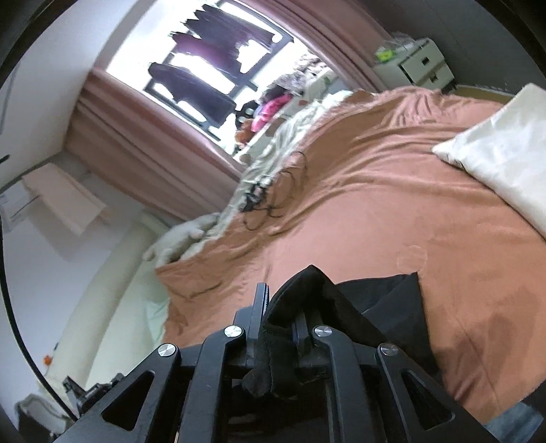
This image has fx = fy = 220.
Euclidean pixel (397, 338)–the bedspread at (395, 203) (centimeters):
27.3
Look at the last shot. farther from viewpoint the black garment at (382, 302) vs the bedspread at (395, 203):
bedspread
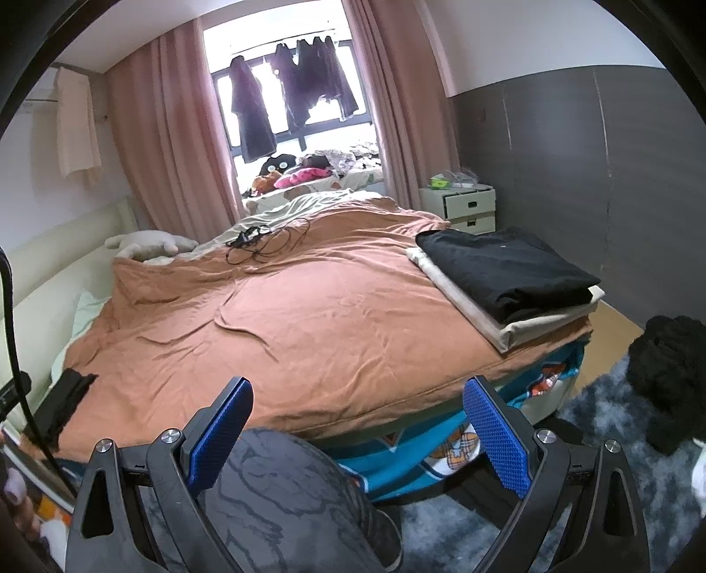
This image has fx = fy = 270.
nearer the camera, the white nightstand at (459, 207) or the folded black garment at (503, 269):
folded black garment
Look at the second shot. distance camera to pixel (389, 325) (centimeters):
50.7
